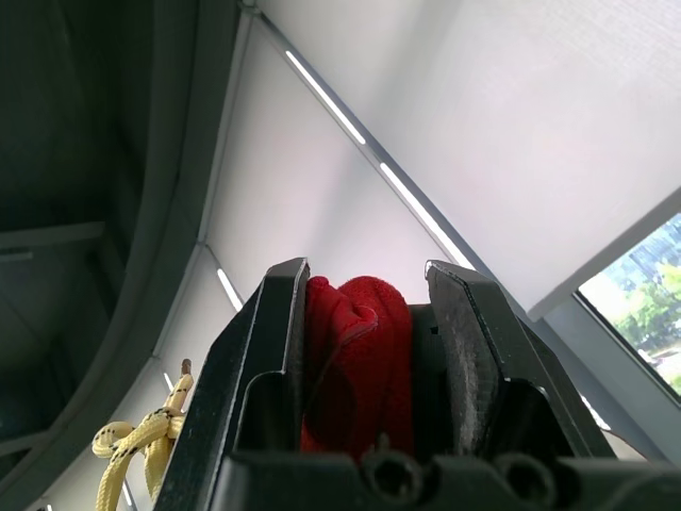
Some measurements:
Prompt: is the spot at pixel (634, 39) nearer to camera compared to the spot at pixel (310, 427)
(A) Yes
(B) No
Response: B

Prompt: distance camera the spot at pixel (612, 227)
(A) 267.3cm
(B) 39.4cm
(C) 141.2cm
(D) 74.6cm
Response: D

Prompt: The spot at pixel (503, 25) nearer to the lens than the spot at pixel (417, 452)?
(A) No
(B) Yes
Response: A

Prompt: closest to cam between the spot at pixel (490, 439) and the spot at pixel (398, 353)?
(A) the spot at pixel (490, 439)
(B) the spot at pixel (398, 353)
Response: A

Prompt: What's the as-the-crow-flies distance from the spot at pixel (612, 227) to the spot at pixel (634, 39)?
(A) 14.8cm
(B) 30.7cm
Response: B

